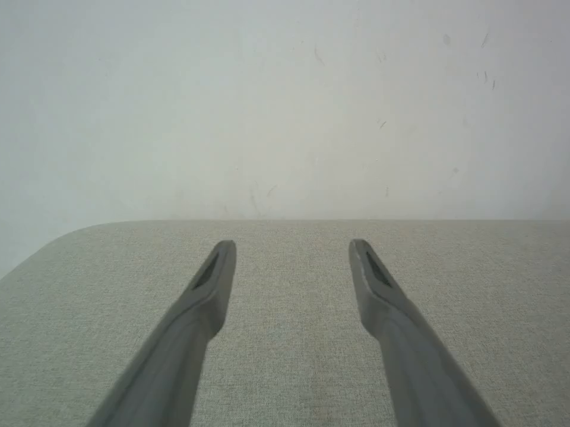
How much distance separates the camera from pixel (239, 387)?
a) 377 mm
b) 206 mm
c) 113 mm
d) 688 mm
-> b) 206 mm
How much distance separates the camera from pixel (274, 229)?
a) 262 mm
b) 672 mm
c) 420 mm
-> c) 420 mm
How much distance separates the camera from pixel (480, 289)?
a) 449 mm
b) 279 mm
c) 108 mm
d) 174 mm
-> b) 279 mm
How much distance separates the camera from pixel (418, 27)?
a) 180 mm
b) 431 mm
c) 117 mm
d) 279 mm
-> b) 431 mm
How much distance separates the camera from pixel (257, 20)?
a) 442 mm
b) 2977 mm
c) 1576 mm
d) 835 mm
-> a) 442 mm
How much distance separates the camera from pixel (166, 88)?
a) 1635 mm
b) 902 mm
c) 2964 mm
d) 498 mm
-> d) 498 mm
